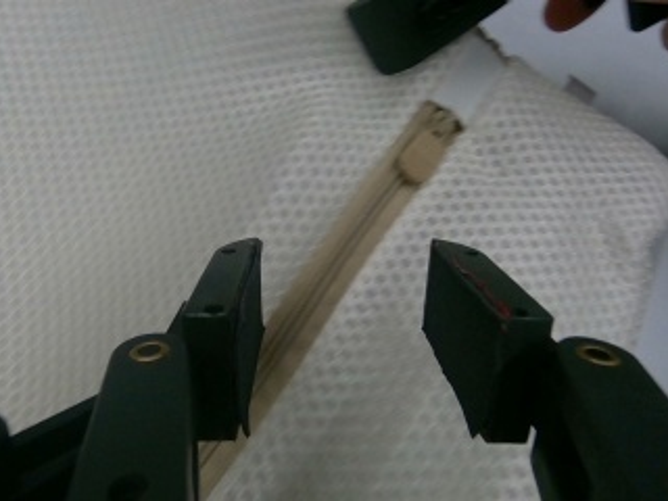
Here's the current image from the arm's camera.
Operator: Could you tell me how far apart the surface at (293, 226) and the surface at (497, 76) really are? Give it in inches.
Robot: Approximately 3in.
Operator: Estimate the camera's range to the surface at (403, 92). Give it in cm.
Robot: Approximately 14cm.
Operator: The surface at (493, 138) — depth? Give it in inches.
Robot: Approximately 6in.
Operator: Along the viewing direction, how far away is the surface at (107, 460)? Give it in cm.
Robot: Approximately 5cm.
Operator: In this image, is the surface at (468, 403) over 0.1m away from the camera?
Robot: No.
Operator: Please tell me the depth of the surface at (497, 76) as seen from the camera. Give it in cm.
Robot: Approximately 15cm.
